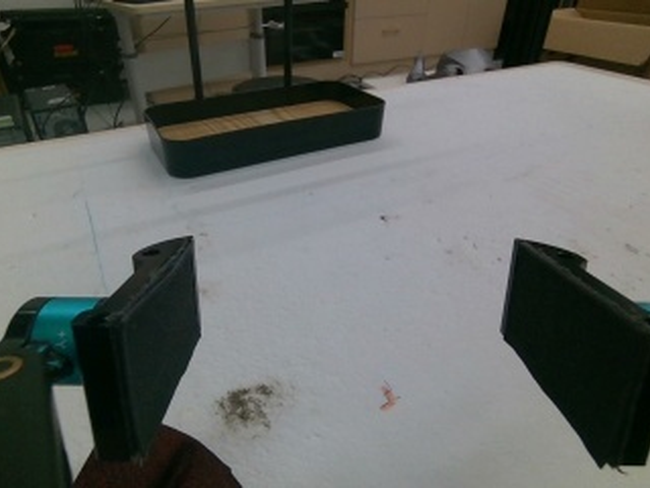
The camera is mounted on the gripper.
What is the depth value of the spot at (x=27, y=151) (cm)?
36.8cm
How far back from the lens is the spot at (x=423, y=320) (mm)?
212mm
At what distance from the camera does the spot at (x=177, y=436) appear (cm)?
14.4cm
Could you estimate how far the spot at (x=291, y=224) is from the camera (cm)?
28.0cm
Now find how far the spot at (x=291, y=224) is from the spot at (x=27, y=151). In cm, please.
26.1cm
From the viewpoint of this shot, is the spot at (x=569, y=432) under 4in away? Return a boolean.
False
